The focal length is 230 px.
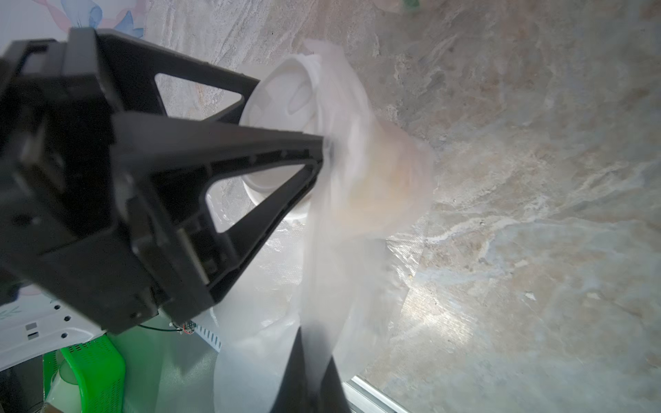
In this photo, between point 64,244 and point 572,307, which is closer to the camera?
point 64,244

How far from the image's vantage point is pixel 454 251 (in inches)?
10.08

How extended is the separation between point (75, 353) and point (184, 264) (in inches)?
30.25

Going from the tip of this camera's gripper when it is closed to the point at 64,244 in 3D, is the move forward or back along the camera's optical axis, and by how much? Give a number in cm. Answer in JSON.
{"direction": "back", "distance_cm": 3.2}

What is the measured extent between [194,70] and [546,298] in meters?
0.340

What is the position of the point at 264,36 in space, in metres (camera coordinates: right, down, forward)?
(-0.077, -0.238, 0.348)

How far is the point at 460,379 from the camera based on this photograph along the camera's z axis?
0.262 metres

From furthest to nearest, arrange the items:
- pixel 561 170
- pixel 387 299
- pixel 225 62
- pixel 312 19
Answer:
pixel 225 62, pixel 312 19, pixel 387 299, pixel 561 170

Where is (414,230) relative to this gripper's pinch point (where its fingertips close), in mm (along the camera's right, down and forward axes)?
(115, -25, 177)

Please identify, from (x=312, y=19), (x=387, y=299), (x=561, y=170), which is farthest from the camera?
(x=312, y=19)

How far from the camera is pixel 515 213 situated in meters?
0.230

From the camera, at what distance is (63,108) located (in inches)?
2.94

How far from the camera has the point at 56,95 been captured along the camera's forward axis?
0.073 m

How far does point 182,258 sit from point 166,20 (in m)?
0.571

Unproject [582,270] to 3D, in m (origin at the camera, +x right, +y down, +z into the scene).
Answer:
(0.244, 0.054, 0.212)

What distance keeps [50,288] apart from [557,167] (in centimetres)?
34.0

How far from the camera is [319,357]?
0.243ft

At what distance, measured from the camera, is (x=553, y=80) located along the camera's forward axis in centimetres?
21.2

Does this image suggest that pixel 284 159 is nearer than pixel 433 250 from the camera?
Yes

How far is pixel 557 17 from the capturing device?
0.208 meters

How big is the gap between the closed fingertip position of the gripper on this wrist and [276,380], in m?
0.352

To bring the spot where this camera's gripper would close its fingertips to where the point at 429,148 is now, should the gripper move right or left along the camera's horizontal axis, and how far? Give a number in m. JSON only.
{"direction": "right", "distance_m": 0.127}

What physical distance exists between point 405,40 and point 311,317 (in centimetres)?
29.7

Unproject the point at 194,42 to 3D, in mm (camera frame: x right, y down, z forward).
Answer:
(-217, -274, 416)

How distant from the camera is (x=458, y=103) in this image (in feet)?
0.805

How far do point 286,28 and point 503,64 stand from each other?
27.0 cm
